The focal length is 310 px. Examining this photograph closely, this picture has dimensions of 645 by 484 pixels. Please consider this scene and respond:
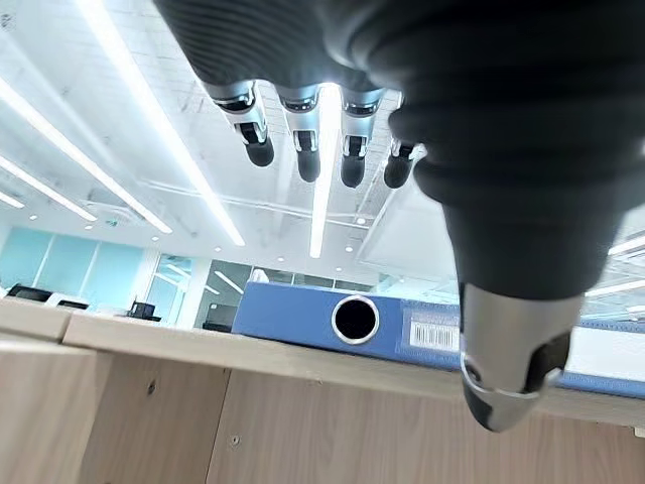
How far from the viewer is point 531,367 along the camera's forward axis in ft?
0.247

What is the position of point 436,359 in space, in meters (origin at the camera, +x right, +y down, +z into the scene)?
(0.056, 0.052, 0.162)

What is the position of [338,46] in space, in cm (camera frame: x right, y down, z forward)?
(0.2, -4.5, 6.8)

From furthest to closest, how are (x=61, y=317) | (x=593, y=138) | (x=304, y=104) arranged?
1. (x=61, y=317)
2. (x=304, y=104)
3. (x=593, y=138)

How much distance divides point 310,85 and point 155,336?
17.5 cm

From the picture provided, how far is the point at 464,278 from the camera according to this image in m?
0.078

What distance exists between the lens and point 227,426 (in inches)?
18.57

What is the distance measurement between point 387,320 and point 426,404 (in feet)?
1.314

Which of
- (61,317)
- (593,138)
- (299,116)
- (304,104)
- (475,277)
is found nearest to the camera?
(593,138)

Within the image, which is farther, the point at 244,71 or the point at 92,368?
the point at 92,368

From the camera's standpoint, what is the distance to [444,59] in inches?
2.07

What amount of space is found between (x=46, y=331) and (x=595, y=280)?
0.257 m

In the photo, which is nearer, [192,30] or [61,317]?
[192,30]

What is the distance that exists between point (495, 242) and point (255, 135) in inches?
5.16

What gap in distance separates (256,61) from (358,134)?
3.69 inches

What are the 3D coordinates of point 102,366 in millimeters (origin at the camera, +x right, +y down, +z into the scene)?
(-126, 60, 175)

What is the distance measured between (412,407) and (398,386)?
36.8 cm

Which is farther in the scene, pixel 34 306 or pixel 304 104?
pixel 34 306

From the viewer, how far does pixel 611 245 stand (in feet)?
0.201

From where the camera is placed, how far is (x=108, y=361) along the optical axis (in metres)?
0.180

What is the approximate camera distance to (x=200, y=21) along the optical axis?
0.071 m

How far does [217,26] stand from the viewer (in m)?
0.073

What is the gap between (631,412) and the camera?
18.8 centimetres
